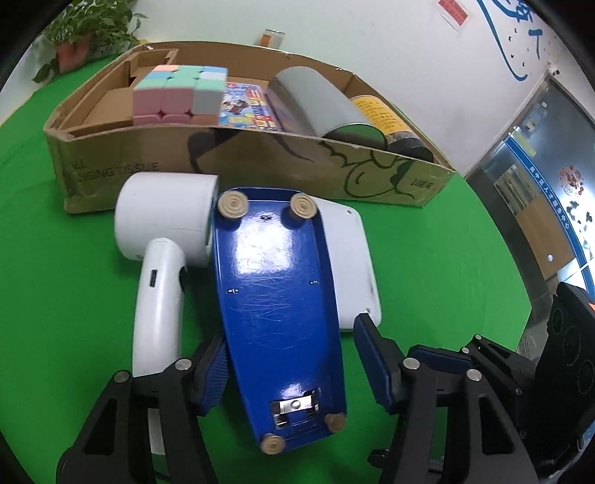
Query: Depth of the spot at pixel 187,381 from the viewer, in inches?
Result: 2.7in
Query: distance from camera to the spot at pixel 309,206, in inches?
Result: 5.0in
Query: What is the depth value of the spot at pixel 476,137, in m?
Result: 1.323m
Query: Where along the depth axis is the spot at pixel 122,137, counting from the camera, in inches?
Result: 3.7in
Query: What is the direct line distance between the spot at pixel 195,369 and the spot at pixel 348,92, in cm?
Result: 53.8cm
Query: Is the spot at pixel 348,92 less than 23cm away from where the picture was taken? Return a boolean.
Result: false
